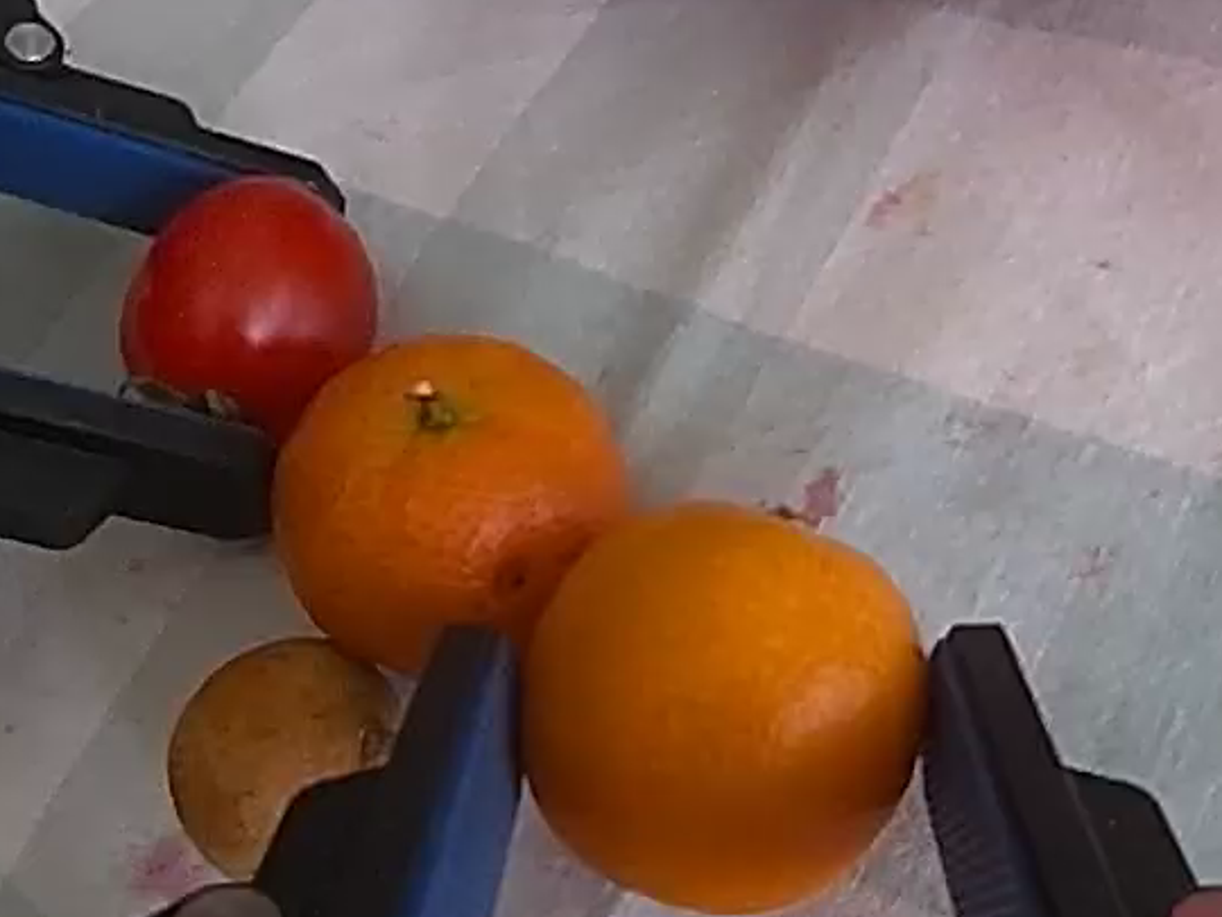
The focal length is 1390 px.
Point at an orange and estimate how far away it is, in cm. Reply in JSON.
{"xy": [716, 678], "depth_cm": 10.9}
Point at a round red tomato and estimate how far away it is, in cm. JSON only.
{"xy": [252, 300], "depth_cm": 15.7}
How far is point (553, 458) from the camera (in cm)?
13.6
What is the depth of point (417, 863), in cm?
8.6
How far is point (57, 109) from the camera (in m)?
0.164
